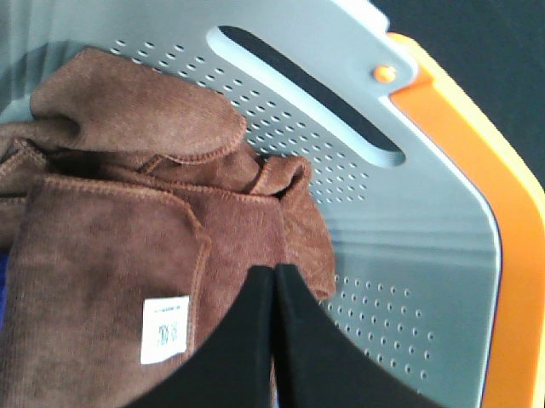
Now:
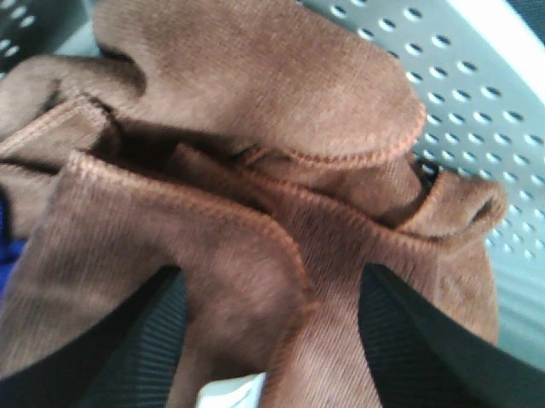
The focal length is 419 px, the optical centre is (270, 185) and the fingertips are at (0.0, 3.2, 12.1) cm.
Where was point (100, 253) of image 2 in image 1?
[65, 231]
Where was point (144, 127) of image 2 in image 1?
[74, 160]
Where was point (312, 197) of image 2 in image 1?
[196, 188]
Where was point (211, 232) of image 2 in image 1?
[133, 207]
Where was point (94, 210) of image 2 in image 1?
[57, 203]
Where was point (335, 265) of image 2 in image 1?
[220, 228]
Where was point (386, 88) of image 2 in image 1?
[218, 111]
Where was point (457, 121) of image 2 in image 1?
[266, 124]
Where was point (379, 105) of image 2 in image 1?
[217, 120]
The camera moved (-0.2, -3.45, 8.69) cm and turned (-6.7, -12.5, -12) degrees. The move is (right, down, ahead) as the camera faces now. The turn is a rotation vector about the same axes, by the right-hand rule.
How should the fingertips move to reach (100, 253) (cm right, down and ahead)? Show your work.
Same point in image 1: (65, 231)
Lens distortion: small
Without the rotation = (65, 231) rotated by (6.7, 12.5, 12) degrees = (169, 149)
Shift in y = 149 − 253 = -104 px
Pixels from centre = 149 − 185 = -36 px
Depth = (focal length × move down − pixels from centre × move ahead) ÷ shift = (419 × (-3.45) − (-36) × 8.69) ÷ (-104) = (-1445.55 − (-312.84)) ÷ (-104) = -1132.71 ÷ (-104) = 10.9 cm
Right of the camera = (x − centre x) × depth ÷ focal length = (100 − 270) × 10.9 ÷ 419 = -4.4 cm
Down from the camera = (y − centre y) × depth ÷ focal length = (253 − 185) × 10.9 ÷ 419 = 1.8 cm
From the fingertips = (right, down, depth) − fingertips = (-4.4, 1.8, 10.9) − (0.0, 3.2, 12.1) = (-4.4, -1.4, -1.2) cm
Would the fingertips close on that exact spot? maybe
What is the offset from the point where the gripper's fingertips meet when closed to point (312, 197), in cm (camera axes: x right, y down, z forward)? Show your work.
Same point in image 1: (196, 188)
Lens distortion: small
Without the rotation = (196, 188) rotated by (6.7, 12.5, 12) degrees = (294, 133)
Shift in y = 133 − 197 = -64 px
Pixels from centre = 133 − 185 = -52 px
Depth = (focal length × move down − pixels from centre × move ahead) ÷ shift = (419 × (-3.45) − (-52) × 8.69) ÷ (-64) = (-1445.55 − (-451.88)) ÷ (-64) = -993.67 ÷ (-64) = 15.5 cm
Right of the camera = (x − centre x) × depth ÷ focal length = (312 − 270) × 15.5 ÷ 419 = 1.6 cm
Down from the camera = (y − centre y) × depth ÷ focal length = (197 − 185) × 15.5 ÷ 419 = 0.4 cm
From the fingertips = (right, down, depth) − fingertips = (1.6, 0.4, 15.5) − (0.0, 3.2, 12.1) = (1.6, -2.8, 3.4) cm
Would the fingertips close on that exact spot? no
